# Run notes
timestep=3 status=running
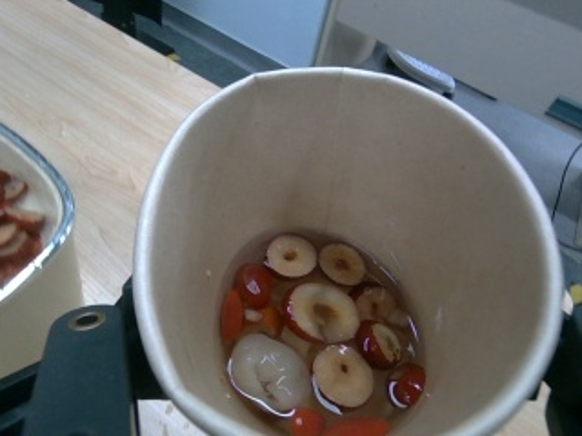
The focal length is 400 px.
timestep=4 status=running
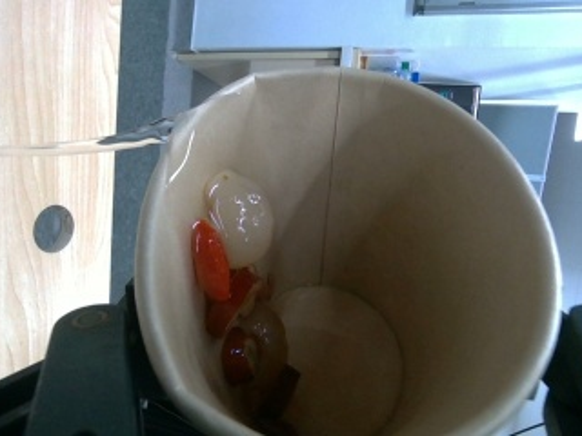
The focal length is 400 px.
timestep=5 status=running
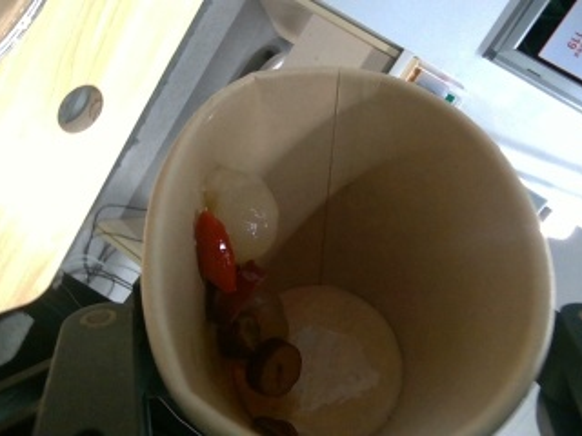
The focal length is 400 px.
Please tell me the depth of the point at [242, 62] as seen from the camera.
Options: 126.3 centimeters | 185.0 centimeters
185.0 centimeters
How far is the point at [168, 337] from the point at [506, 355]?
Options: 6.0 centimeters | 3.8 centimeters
6.0 centimeters
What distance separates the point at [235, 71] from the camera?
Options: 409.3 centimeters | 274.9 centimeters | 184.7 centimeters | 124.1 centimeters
184.7 centimeters
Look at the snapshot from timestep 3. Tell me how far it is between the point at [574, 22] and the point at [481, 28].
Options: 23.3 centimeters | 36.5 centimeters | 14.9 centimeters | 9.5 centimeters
23.3 centimeters
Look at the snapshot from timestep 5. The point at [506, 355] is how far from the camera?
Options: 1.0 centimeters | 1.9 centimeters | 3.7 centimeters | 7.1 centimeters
7.1 centimeters
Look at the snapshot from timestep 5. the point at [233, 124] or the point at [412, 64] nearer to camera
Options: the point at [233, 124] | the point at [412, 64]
the point at [233, 124]
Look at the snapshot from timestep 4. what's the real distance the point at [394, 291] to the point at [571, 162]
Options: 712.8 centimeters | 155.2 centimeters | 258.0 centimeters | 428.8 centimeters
258.0 centimeters
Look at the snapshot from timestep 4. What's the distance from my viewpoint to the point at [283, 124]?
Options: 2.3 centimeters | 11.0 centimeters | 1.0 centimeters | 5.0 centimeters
11.0 centimeters
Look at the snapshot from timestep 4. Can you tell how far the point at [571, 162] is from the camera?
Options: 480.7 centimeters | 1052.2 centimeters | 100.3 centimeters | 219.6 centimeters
219.6 centimeters
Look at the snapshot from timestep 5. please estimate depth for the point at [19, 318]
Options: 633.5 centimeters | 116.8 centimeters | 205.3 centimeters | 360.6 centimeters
116.8 centimeters
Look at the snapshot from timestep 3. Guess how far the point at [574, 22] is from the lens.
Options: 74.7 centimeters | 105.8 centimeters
105.8 centimeters
